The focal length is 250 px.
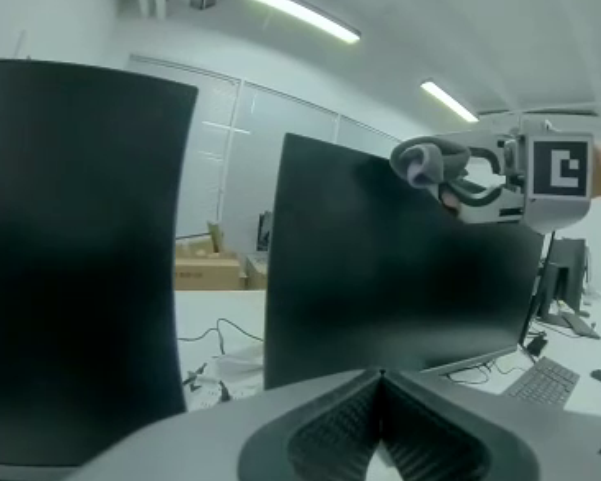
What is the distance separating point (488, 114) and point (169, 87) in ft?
16.99

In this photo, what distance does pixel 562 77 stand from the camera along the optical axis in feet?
5.83

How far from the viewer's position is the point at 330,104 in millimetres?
2843

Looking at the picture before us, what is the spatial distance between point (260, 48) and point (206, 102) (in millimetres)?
839

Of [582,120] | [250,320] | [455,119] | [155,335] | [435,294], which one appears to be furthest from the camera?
[455,119]

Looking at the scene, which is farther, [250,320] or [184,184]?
[184,184]

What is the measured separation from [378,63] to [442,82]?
1260 millimetres

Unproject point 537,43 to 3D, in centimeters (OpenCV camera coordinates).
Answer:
(254.0, -246.1, 157.5)

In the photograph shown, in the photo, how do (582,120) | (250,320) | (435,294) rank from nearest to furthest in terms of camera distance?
(435,294) → (250,320) → (582,120)

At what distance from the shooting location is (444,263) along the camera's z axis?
0.31m

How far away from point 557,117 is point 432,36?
256.9 cm

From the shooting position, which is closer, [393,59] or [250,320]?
[250,320]

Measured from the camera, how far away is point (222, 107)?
246.6 cm

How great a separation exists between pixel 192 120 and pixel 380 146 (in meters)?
2.31

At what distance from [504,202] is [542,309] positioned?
4.125 ft

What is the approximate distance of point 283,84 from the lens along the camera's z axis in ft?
8.55

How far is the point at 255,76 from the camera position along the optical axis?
8.162 ft

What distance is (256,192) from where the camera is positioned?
2.76m

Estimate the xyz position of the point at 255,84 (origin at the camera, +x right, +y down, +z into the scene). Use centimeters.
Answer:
(-55.4, -164.6, 250.2)

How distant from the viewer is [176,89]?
0.587 feet

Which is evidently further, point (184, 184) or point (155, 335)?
point (184, 184)

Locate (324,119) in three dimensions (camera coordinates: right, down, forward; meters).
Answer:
(0.230, -1.468, 2.854)

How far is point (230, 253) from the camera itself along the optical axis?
2527 mm
